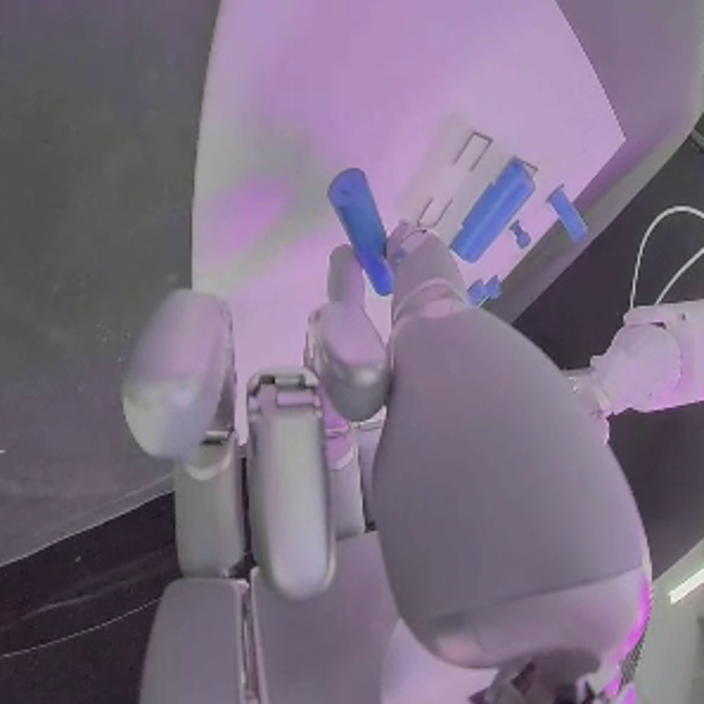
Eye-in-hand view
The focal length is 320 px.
Locate a blue block and estimate the distance from the camera (cm). Answer: (494, 207), 16.9 cm
what depth is the spot at pixel (482, 13) at
(Unit: cm) Answer: 9.2 cm
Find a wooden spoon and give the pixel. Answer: not in view
What's the distance from my viewpoint to the spot at pixel (273, 242), in cm? Answer: 14.9 cm
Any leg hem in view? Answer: nope
